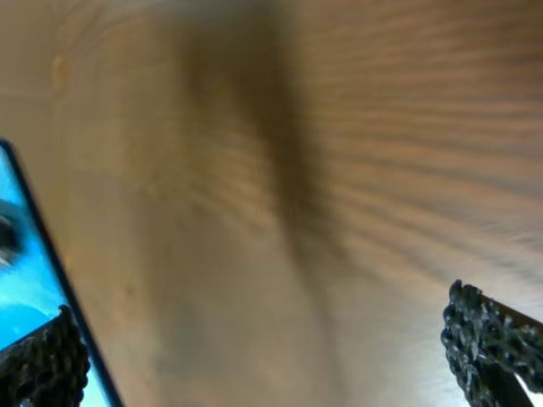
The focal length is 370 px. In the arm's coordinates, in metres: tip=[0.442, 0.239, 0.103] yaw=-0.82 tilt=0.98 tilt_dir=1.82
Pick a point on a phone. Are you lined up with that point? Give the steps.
Phone: pixel (11, 301)
Going straight down, the gripper lands at: (449, 279)
Gap right in the image ≈ -0.125 m
Gap up in the image ≈ -0.014 m
Image right, in the arm's axes = (cos(yaw), sin(yaw)) = (cos(-0.82), sin(-0.82)) = (0.682, -0.731)
Image up, in the arm's axes = (-sin(yaw), cos(yaw)) = (0.731, 0.682)
Move = gap right · image right + gap up · image up = -0.125 · (0.682, -0.731) + (-0.014) · (0.731, 0.682) = (-0.095, 0.082) m
New position = tip + move = (0.442, 0.239) + (-0.095, 0.082) = (0.347, 0.321) m
Length of the move = √((-0.095)² + 0.082²) = 0.125 m
Lined up (within 0.02 m)? 0.125 ≥ 0.02, so no
